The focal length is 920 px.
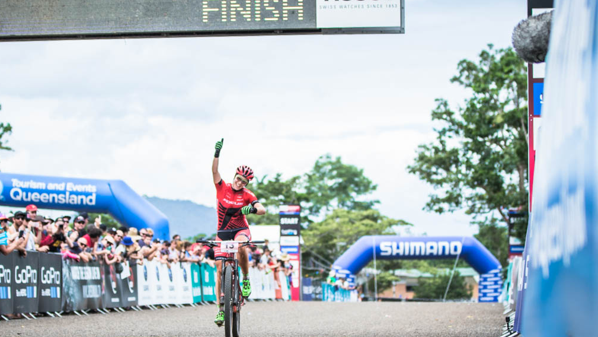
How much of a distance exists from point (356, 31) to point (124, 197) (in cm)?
2138

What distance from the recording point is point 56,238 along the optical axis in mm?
18439

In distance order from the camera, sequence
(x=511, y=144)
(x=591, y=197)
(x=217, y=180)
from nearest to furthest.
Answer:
(x=591, y=197), (x=217, y=180), (x=511, y=144)

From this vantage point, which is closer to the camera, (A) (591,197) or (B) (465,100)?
(A) (591,197)

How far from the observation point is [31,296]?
16.4 m

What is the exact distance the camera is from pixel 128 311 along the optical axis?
20.6 m

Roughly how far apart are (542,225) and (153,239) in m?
24.1

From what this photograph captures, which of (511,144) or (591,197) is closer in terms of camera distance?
(591,197)

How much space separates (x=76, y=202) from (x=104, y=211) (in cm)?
135

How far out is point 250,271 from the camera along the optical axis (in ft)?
104

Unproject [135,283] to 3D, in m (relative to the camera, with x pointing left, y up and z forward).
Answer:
(3.99, -2.81, 22.19)

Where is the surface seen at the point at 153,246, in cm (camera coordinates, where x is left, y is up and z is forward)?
(380, -204, 2387)

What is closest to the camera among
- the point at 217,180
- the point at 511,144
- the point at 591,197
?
the point at 591,197

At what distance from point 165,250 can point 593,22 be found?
69.8ft

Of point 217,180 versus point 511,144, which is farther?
point 511,144

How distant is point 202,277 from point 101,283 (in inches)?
291

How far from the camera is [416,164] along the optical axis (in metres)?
50.7

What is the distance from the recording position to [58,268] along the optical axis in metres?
17.7

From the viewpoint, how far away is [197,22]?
35.7 ft

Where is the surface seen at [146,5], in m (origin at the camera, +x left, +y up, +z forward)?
(1.80, 1.90, 10.86)

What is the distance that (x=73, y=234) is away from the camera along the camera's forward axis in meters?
19.3

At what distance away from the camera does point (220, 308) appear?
1052 centimetres

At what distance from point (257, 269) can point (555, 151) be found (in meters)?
29.5
